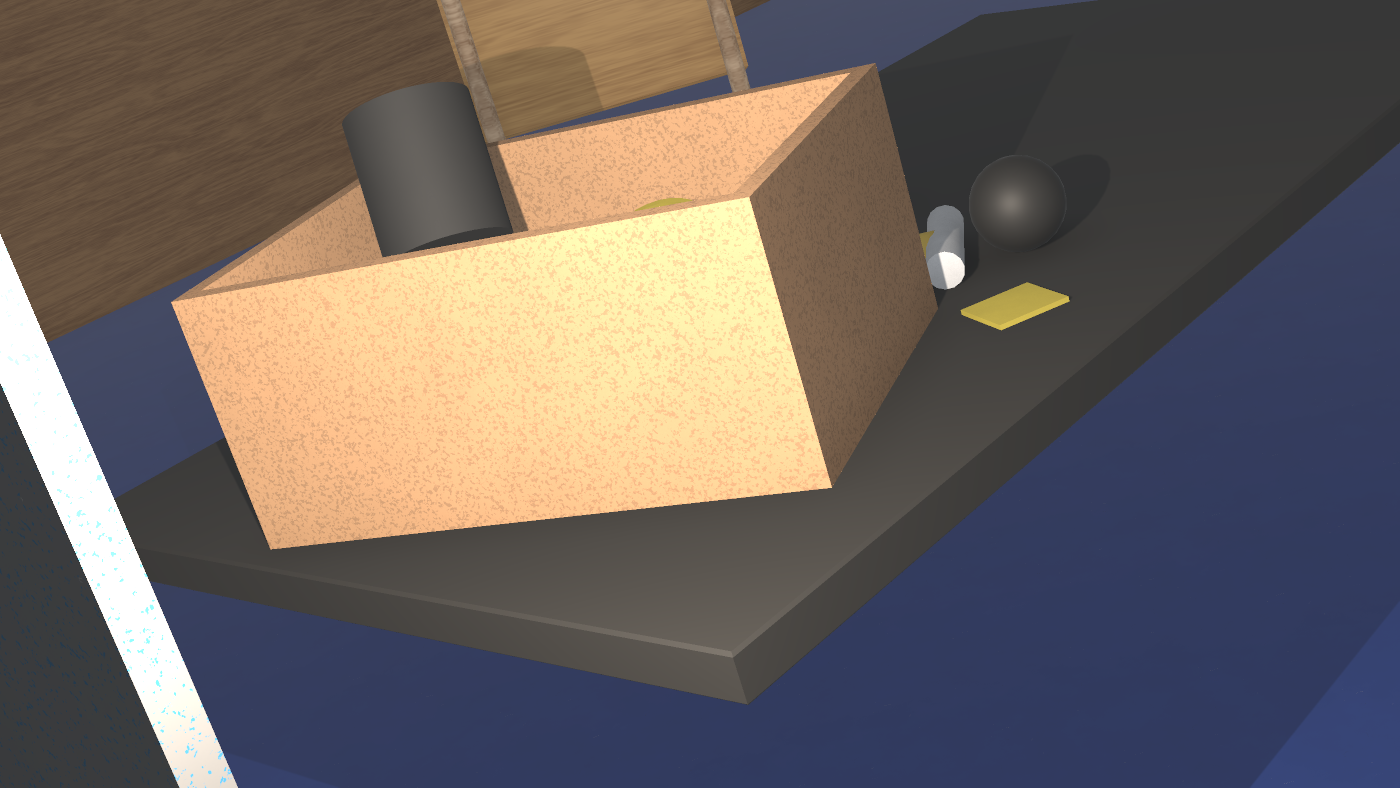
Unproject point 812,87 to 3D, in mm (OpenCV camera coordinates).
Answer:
(72, -195, 1204)

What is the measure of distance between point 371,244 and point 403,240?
129 millimetres

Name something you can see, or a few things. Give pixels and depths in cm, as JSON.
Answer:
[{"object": "tile", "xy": [1014, 306], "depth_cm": 120.6}]

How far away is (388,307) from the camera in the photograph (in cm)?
108.2

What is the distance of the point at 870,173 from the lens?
1161mm

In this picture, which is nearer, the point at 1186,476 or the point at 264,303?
the point at 264,303

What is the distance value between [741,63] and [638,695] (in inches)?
42.24

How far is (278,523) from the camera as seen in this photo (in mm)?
1179

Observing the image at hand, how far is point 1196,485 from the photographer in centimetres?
229.9

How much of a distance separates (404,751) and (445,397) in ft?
4.065

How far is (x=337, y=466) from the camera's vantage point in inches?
45.05

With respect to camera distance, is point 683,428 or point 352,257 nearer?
point 683,428

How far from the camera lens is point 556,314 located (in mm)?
1047

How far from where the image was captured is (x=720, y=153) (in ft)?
4.086

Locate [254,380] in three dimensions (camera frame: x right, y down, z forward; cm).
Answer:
(-26.8, -0.8, 113.8)

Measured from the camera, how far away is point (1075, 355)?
3.645 ft

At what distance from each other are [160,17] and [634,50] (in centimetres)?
257.0

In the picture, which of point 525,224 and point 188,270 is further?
point 188,270
